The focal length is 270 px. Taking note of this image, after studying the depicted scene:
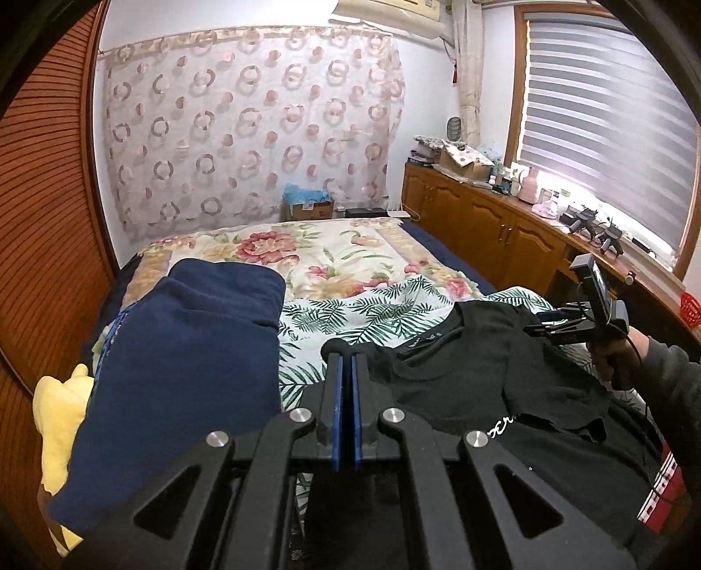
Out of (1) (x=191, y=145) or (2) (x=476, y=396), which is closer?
(2) (x=476, y=396)

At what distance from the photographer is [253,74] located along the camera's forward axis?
1.293 metres

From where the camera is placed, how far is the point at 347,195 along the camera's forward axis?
2.060 meters

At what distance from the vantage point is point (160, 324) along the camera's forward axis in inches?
7.13

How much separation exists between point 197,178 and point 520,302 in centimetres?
195.6

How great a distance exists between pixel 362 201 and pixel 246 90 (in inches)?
50.48

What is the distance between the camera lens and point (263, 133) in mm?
1578

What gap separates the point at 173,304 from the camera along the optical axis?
0.657 ft

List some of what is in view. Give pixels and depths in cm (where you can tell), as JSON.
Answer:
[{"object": "black T-shirt", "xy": [495, 386], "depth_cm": 27.9}, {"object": "folded navy garment", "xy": [184, 364], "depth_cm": 16.1}, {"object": "wooden louvred wall", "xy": [48, 219]}]

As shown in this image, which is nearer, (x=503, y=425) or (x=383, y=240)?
(x=503, y=425)

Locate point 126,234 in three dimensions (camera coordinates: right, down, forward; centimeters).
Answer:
(-169.4, -43.4, 150.0)

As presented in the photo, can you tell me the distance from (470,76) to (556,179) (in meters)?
1.062

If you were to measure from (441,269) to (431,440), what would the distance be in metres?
1.086

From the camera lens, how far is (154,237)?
5.323 feet

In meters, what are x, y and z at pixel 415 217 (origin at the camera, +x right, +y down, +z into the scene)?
(0.568, -0.633, 2.188)

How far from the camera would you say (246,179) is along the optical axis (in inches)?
67.43

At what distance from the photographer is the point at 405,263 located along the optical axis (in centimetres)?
109.4

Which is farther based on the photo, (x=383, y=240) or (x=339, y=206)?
(x=339, y=206)
